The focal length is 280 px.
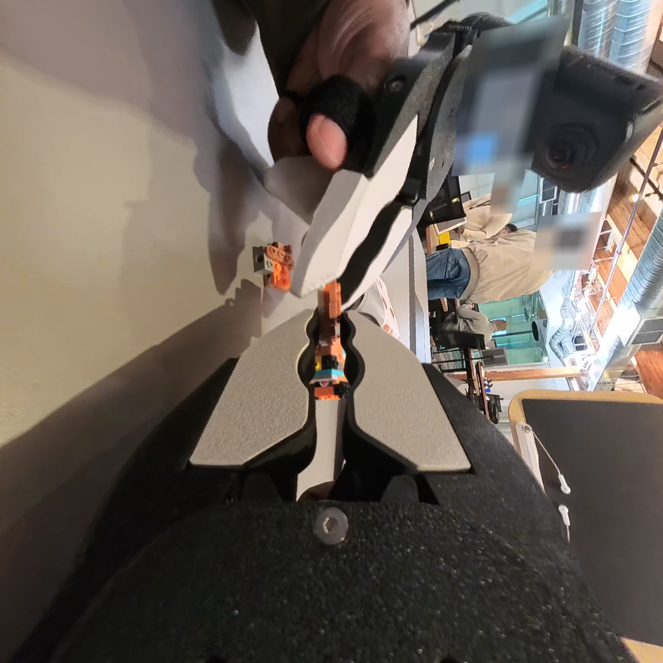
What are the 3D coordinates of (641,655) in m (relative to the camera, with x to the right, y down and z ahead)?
(0.350, 0.367, 0.314)

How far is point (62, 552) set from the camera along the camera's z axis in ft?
0.280

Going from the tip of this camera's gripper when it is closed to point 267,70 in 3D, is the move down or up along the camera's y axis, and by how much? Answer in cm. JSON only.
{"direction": "up", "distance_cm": 20.5}

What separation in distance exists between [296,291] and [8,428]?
0.100 metres

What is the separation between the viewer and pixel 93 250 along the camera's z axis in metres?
0.104

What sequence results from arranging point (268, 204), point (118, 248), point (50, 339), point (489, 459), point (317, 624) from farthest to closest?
point (268, 204)
point (118, 248)
point (50, 339)
point (489, 459)
point (317, 624)

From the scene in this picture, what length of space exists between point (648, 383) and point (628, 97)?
589.7 centimetres

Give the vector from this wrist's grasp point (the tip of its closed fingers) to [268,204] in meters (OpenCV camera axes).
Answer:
(-0.046, -0.085, 0.060)

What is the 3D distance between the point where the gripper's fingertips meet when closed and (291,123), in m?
0.109

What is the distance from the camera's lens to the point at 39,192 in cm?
9.4

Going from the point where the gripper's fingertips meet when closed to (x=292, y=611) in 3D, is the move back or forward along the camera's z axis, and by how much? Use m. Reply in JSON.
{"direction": "back", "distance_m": 0.104}

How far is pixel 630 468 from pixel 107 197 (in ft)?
2.140

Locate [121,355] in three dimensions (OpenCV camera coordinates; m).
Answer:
(-0.081, 0.009, 0.107)

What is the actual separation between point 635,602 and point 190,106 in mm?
660

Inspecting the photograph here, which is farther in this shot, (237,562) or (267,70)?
(267,70)

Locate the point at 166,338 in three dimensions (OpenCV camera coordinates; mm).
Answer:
(-73, 3, 124)

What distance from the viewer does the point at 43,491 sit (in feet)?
0.275

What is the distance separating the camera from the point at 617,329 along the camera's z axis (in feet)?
12.380

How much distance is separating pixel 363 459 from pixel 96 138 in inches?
6.10

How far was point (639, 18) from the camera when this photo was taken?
2.845m

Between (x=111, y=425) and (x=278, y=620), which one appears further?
(x=111, y=425)

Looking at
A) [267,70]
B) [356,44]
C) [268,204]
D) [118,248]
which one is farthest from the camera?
[267,70]

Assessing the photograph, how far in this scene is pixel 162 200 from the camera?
0.132 m

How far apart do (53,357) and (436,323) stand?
161.89 inches

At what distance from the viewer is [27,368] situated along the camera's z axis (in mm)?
85

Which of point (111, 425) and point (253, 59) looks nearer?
point (111, 425)

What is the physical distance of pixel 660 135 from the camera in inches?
123.06
